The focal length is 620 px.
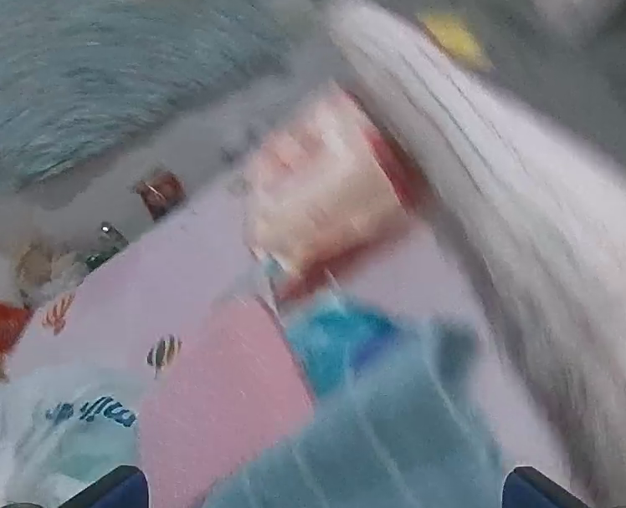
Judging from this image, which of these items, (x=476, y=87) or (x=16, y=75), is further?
(x=16, y=75)

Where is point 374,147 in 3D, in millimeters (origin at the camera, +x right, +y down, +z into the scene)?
(42, -74, 432)

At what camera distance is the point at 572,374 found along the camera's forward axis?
0.213 meters

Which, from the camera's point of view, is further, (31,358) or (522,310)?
(31,358)

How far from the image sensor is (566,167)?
10.84 inches

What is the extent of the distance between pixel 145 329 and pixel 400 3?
1.313ft

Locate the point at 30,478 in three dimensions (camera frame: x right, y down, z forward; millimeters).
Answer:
(-164, 124, 320)

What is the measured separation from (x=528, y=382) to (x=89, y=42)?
1911mm

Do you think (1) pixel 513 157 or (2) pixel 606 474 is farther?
(1) pixel 513 157

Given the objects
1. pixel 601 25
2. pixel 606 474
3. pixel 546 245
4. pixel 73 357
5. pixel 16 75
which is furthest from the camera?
pixel 16 75

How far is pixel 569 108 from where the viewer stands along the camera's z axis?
312 mm

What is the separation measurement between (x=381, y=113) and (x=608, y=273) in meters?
0.248

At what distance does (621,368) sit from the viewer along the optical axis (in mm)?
192

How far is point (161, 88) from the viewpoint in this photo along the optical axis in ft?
6.270

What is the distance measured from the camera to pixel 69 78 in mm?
1871

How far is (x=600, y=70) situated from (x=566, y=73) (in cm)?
2.1

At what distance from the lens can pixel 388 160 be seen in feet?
1.423

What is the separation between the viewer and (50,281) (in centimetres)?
203.3

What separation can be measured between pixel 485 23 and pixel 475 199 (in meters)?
0.208

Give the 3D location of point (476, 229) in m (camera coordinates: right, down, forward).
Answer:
(0.077, -0.013, 0.292)

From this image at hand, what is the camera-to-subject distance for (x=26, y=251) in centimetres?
211.2

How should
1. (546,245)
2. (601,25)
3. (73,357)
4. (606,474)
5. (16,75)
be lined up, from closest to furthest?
(606,474) < (546,245) < (601,25) < (73,357) < (16,75)

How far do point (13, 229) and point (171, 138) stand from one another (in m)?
0.679
